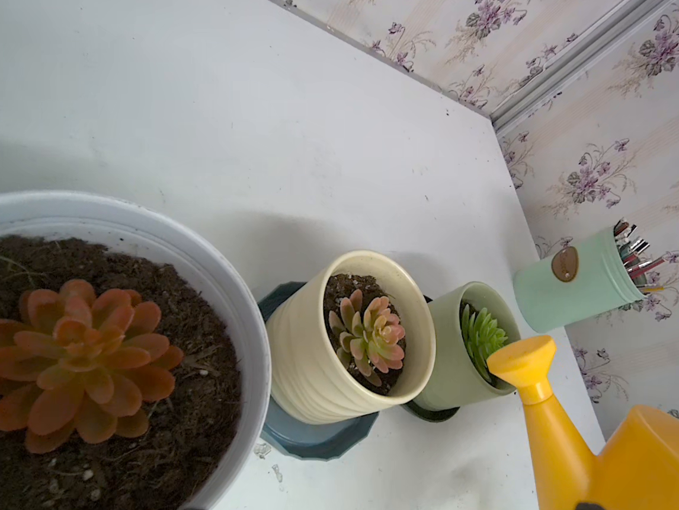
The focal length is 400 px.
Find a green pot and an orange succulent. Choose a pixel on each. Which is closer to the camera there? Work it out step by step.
Green pot: at (458, 386), depth: about 35.0 cm
Orange succulent: at (79, 362), depth: about 14.4 cm
Depths: 14.4 < 35.0
Closer: orange succulent
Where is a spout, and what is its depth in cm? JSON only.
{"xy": [521, 362], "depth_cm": 23.6}
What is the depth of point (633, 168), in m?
0.725
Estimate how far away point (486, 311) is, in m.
0.386
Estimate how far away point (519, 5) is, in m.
0.647
